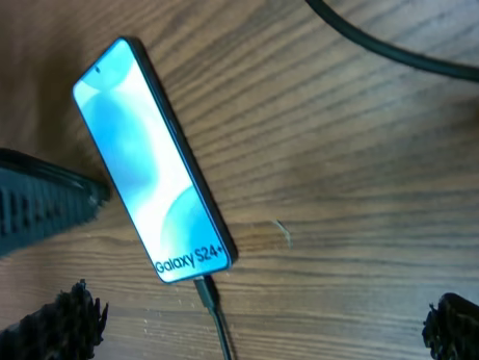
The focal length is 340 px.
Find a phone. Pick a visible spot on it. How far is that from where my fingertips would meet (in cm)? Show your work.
Where the fingertips would meet: at (272, 310), depth ≈ 9.5 cm
Phone: at (121, 99), depth ≈ 21.8 cm
Forward = object depth − fingertip depth = 21.8 − 9.5 = 12.3 cm
Right of the fingertips ≈ -9.9 cm
Down from the fingertips ≈ -9.1 cm
Straight-line distance = √(forward² + right² + down²) = √(12.3² + (-9.9)² + (-9.1)²) = 18.2 cm
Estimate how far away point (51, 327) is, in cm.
7.6
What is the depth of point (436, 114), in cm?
14.5
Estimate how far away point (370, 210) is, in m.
0.170
